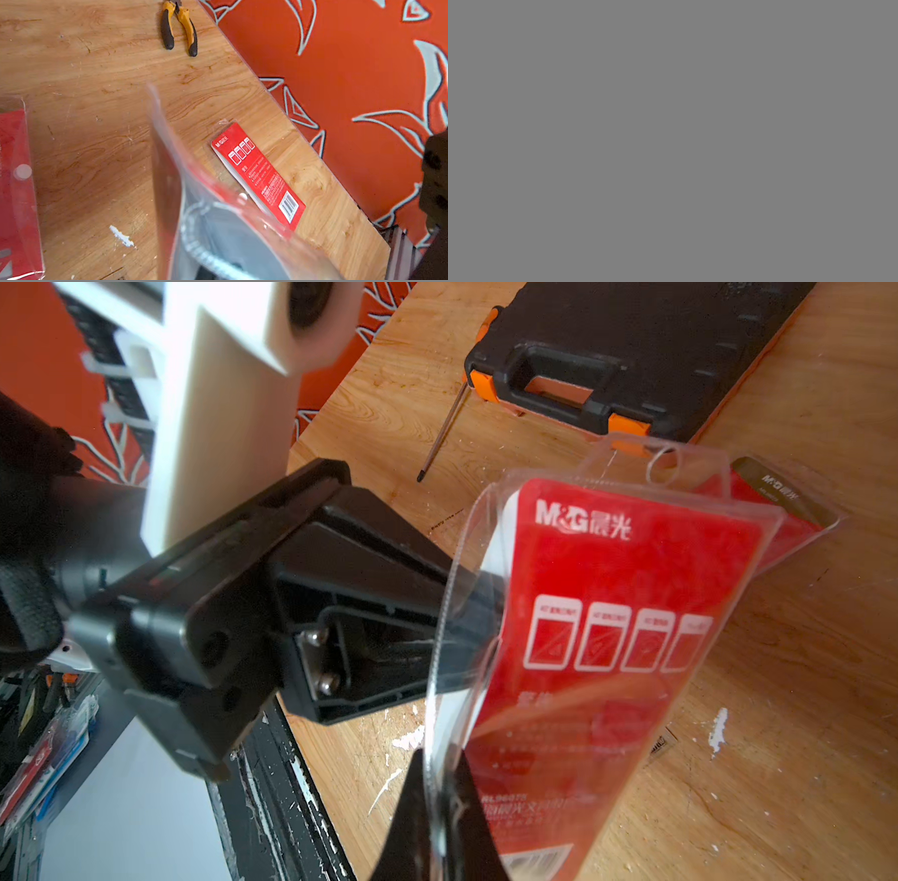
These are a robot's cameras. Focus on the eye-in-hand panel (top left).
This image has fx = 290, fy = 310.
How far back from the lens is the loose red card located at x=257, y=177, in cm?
Depth: 41.5 centimetres.
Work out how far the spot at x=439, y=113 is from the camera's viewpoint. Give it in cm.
Roughly 48.4 centimetres from the viewpoint.
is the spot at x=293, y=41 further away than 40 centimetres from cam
yep
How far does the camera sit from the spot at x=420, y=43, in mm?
The camera is 463 millimetres from the spot at x=420, y=43.
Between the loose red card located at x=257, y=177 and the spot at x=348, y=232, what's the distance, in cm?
19.3 centimetres or so.
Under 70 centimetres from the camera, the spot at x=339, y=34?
yep
